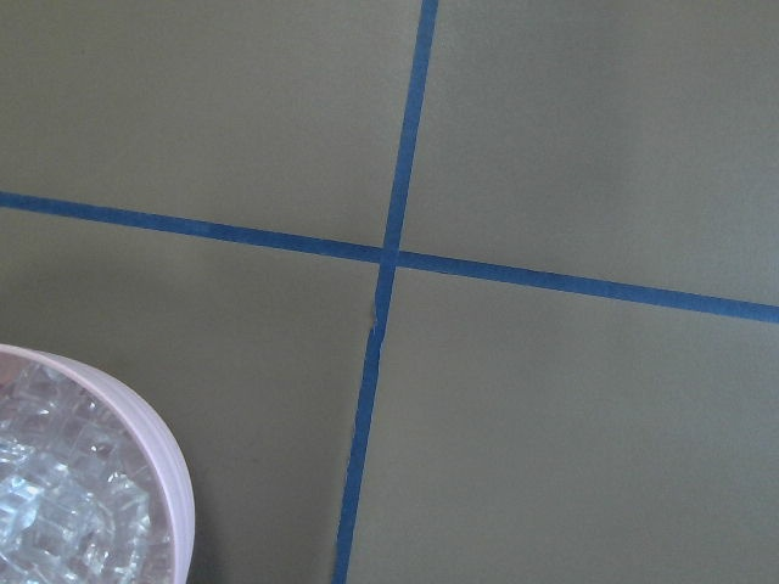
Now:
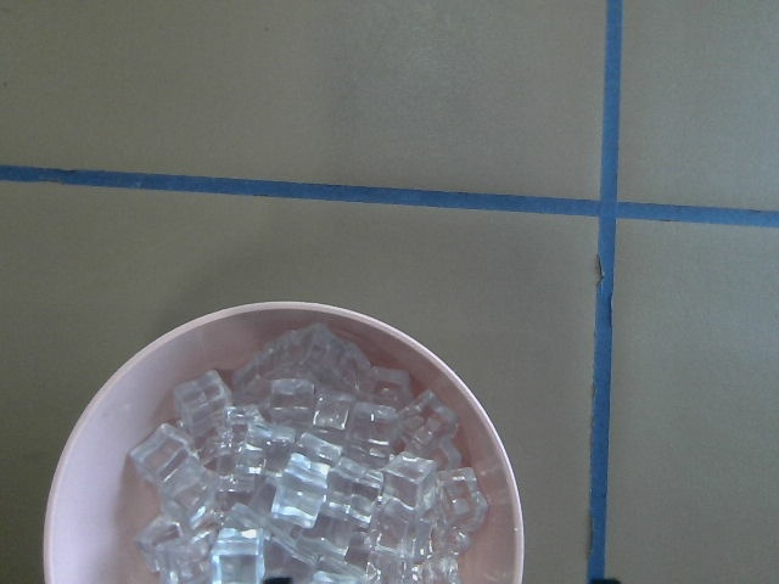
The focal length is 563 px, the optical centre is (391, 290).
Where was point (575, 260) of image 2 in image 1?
[350, 305]
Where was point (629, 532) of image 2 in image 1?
[373, 568]
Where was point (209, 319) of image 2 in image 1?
out of view
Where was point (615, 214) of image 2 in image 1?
[395, 263]
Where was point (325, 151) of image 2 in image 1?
[122, 177]
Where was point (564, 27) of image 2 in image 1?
[366, 68]
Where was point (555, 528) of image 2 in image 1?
[303, 558]
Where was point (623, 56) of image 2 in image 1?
[422, 103]
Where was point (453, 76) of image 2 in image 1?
[252, 111]
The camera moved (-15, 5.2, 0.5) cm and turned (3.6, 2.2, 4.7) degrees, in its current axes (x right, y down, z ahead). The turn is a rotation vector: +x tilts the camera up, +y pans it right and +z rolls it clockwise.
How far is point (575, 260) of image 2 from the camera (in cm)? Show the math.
Same point in image 1: (350, 305)
Lens distortion: small
Corrected for the turn = (350, 305) rotated by (-3.6, -2.2, -4.7) degrees = (331, 345)
Disparity in x = 331 - 575 = -244 px
Pixels from centre = 331 - 391 = -60 px
Depth = (focal length · move right - pixels from centre · move ahead) / disparity = (563 · (-15) - (-60) · 0.5) / (-244) = (-8445 - (-30)) / (-244) = -8415 / (-244) = 34.5 cm
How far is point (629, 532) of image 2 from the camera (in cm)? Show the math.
Same point in image 1: (373, 568)
Lens distortion: small
Corrected for the turn = (373, 568) rotated by (-3.6, -2.2, -4.7) degrees = (376, 615)
Disparity in x = 376 - 629 = -253 px
Pixels from centre = 376 - 391 = -15 px
Depth = (focal length · move right - pixels from centre · move ahead) / disparity = (563 · (-15) - (-15) · 0.5) / (-253) = (-8445 - (-7.5)) / (-253) = -8437.5 / (-253) = 33.3 cm
